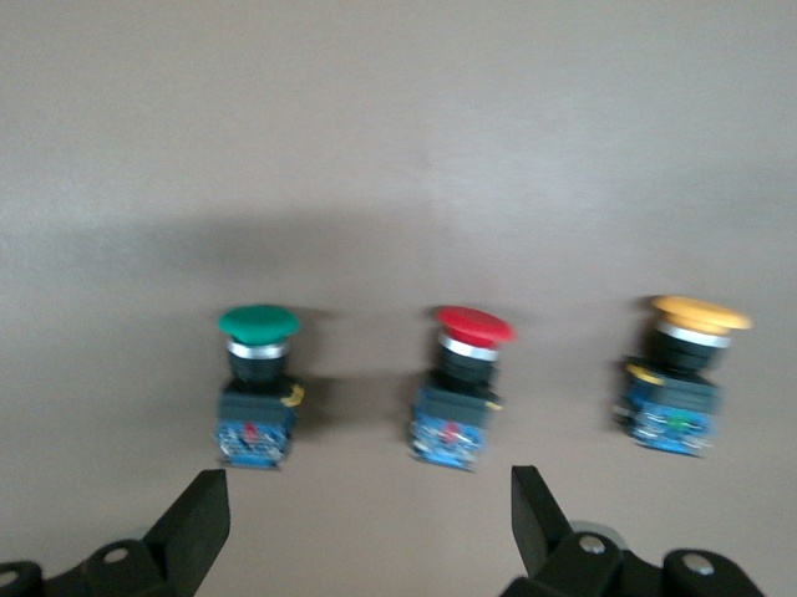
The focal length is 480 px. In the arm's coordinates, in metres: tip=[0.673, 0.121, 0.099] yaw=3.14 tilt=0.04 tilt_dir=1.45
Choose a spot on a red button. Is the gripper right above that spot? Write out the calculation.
Red button: at (462, 387)
Where the gripper would land: (380, 380)
Error right in the image ≈ 0.042 m
Error up in the image ≈ 0.004 m
Image right, in the arm's axes = (cos(yaw), sin(yaw)) = (cos(3.14), sin(3.14)) = (-1.000, 0.002)
Image up, in the arm's axes = (-sin(yaw), cos(yaw)) = (-0.002, -1.000)
Move = error right * image right + error up * image up = 0.042 * (-1.000, 0.002) + 0.004 * (-0.002, -1.000) = (-0.042, -0.004) m
Target = tip + move = (0.673, 0.121) + (-0.042, -0.004) = (0.631, 0.117) m
Distance to move = sqrt((-0.042)^2 + (-0.004)^2) = 0.042 m
Lined up (within 0.02 m)? 0.042 >= 0.02, so no
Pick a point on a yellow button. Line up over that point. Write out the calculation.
Yellow button: at (680, 373)
Where the gripper would land: (380, 380)
Error right in the image ≈ 0.155 m
Error up in the image ≈ 0.007 m
Image right, in the arm's axes = (cos(yaw), sin(yaw)) = (cos(3.14), sin(3.14)) = (-1.000, 0.002)
Image up, in the arm's axes = (-sin(yaw), cos(yaw)) = (-0.002, -1.000)
Move = error right * image right + error up * image up = 0.155 * (-1.000, 0.002) + 0.007 * (-0.002, -1.000) = (-0.155, -0.007) m
Target = tip + move = (0.673, 0.121) + (-0.155, -0.007) = (0.518, 0.114) m
Distance to move = sqrt((-0.155)^2 + (-0.007)^2) = 0.155 m
Lined up to begin with (within 0.02 m)? 0.155 >= 0.02, so no
